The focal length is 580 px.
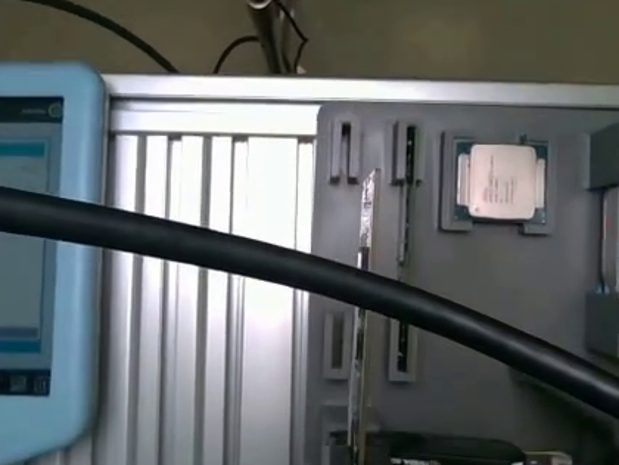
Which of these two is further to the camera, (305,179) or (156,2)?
(156,2)

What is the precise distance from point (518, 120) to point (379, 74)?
0.935m

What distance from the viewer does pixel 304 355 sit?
1.129ft

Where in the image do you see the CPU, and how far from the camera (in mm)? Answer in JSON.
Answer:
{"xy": [500, 180], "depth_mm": 327}

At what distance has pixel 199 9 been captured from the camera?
125.5 centimetres

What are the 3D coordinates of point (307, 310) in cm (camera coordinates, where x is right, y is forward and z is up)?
(-0.1, 34.6, -4.7)

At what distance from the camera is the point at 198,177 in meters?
0.353

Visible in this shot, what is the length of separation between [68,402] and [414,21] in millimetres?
1146

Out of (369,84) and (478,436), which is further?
(369,84)

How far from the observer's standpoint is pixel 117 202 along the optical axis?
1.154ft

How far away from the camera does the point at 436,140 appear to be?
34.1cm

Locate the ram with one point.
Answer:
(369, 213)

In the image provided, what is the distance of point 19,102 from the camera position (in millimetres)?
326

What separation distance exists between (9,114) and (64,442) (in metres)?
0.182

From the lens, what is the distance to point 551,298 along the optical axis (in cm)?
33.5

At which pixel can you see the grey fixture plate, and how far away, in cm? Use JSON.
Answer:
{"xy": [490, 281], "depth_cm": 33.6}

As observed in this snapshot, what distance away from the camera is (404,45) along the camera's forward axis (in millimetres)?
1244

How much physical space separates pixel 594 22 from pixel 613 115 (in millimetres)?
1067

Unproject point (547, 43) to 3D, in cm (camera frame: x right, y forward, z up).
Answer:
(51.0, 124.2, 40.4)

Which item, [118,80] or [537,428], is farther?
[118,80]
